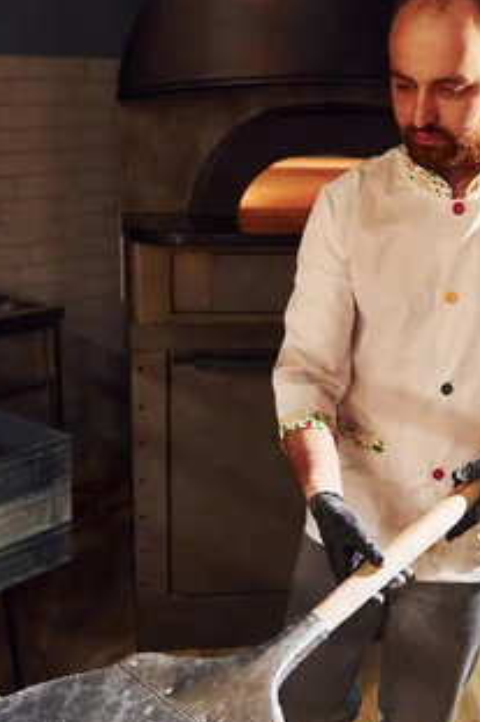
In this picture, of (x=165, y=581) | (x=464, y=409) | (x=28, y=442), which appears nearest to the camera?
(x=464, y=409)

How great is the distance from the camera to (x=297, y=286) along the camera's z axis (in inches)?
65.6

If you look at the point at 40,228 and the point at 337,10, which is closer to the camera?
the point at 337,10

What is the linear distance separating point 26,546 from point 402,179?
1.08m

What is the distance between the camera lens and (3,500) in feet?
6.60

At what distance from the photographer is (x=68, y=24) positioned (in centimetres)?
387

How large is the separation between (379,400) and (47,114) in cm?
264

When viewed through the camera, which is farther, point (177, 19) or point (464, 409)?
point (177, 19)

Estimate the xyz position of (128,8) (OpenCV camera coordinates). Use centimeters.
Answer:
(-44, -139, 401)

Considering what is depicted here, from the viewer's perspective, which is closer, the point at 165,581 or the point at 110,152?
the point at 165,581

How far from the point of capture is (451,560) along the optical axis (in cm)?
164

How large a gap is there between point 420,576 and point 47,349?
2.18 m

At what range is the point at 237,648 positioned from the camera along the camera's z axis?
2.72 metres

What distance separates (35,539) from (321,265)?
896mm

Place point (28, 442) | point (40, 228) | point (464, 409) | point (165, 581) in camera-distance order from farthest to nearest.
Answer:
1. point (40, 228)
2. point (165, 581)
3. point (28, 442)
4. point (464, 409)

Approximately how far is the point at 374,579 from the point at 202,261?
125cm

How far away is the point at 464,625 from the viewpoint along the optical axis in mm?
1676

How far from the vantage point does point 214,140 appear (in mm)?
2460

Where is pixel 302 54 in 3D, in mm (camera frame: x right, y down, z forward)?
(143, -699, 2324)

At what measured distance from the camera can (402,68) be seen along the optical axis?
1.47m

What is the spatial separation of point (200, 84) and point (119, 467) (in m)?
2.10

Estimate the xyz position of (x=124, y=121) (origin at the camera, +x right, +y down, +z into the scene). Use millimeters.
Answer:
(-289, -594, 2532)

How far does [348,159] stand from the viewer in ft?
9.77
